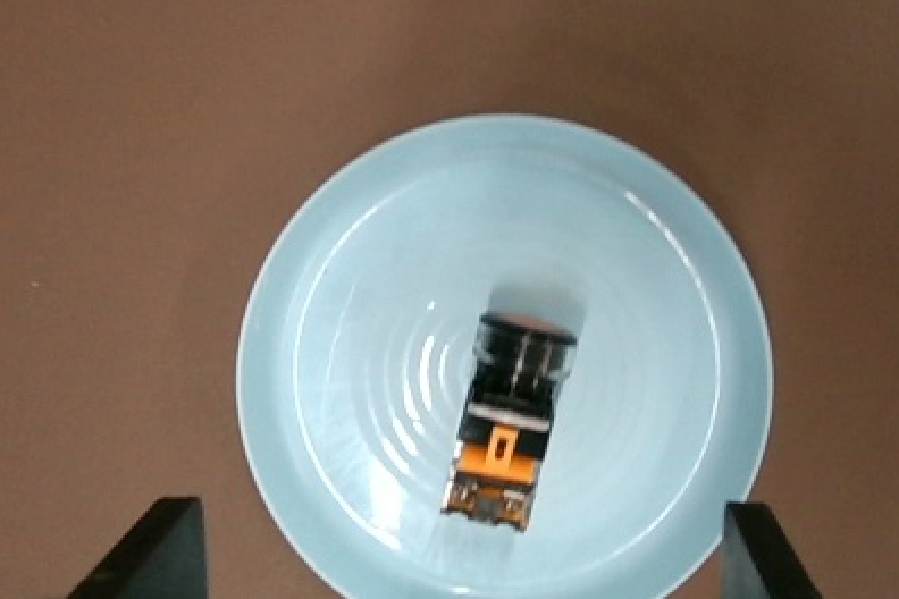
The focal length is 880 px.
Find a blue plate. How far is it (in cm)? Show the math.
Position in the image: (464, 218)
Edges: (239, 382), (770, 382)
Span in pixels = 770 - 239 = 531 px
Physical span ≈ 18.5 cm
Distance from the camera = focal length × physical span / span in pixels = 880 × 18.5 / 531 = 30.7 cm
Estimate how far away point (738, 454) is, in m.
0.310
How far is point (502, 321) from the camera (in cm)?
31.8
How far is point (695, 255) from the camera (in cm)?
31.0
